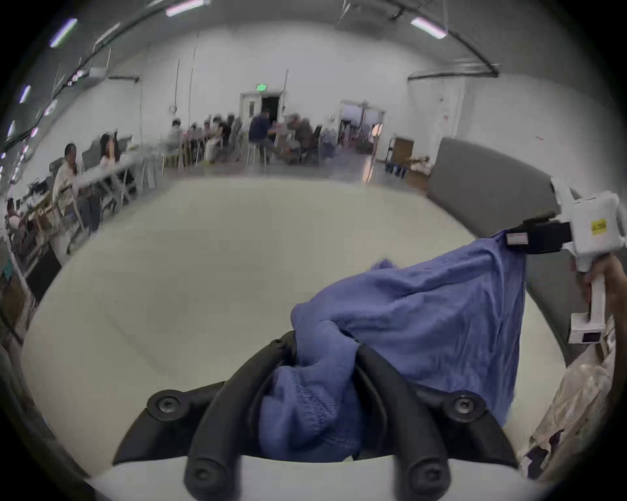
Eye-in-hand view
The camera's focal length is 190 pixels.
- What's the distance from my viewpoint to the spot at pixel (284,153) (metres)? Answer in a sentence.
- Judging by eye, the spot at pixel (284,153) is 3.63 m from the camera.
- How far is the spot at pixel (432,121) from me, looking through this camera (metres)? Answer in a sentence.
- Along the camera's viewing axis, the spot at pixel (432,121) is 5.34 m out.
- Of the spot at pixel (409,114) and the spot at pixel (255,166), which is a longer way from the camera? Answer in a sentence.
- Ranking the spot at pixel (409,114) and the spot at pixel (255,166) by depth, the farther comes out as the spot at pixel (409,114).
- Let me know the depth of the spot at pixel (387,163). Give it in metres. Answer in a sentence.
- Measured from the camera, the spot at pixel (387,163) is 4.96 m away.
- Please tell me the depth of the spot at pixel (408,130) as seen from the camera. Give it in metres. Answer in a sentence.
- The spot at pixel (408,130) has a depth from the camera of 5.68 m.
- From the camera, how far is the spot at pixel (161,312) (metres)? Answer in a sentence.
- The distance from the camera to the spot at pixel (161,312) is 0.29 m.
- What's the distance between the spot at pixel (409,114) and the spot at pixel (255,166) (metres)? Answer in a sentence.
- Between the spot at pixel (409,114) and the spot at pixel (255,166), the distance is 6.29 m.
